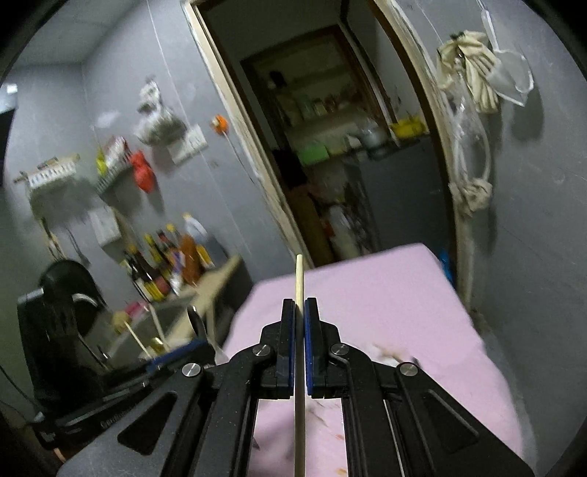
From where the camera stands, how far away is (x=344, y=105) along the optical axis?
5.477 ft

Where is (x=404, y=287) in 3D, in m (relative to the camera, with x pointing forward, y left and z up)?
(0.396, -0.211, -0.078)

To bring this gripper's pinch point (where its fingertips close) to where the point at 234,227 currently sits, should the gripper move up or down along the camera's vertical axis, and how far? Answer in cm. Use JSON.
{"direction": "up", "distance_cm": 11.7}

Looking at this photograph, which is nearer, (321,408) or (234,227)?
(321,408)

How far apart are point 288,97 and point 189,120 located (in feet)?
4.449

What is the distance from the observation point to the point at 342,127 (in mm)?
1794

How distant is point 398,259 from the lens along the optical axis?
48.0cm

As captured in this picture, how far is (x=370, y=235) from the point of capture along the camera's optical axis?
62.54 inches

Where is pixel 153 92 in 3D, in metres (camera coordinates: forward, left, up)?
(0.586, 0.547, 0.601)

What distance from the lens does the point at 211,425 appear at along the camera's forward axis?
0.139 feet

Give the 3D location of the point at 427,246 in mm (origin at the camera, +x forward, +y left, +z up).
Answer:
(1174, -782, 10)

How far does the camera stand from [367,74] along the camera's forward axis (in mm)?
1398

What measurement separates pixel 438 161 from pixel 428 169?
0.283m

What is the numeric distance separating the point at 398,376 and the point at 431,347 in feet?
0.916

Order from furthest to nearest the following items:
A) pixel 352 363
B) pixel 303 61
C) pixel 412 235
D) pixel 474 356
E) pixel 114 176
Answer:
1. pixel 303 61
2. pixel 412 235
3. pixel 114 176
4. pixel 474 356
5. pixel 352 363

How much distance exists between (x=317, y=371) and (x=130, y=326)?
0.989 meters

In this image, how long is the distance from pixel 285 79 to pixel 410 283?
2.019 meters

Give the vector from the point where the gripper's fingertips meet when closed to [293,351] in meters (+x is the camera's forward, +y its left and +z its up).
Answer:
(-0.043, 0.002, -0.006)

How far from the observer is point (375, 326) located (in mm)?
348

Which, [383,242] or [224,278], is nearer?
[224,278]

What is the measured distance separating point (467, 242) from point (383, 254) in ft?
1.905

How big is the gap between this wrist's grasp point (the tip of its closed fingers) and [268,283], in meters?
0.491

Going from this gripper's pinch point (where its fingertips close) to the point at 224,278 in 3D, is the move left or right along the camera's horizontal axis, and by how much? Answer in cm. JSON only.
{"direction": "left", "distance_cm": 25.2}

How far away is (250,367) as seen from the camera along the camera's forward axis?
0.071 meters

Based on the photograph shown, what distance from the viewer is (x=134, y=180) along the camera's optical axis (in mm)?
822

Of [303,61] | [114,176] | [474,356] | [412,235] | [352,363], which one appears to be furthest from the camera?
[303,61]
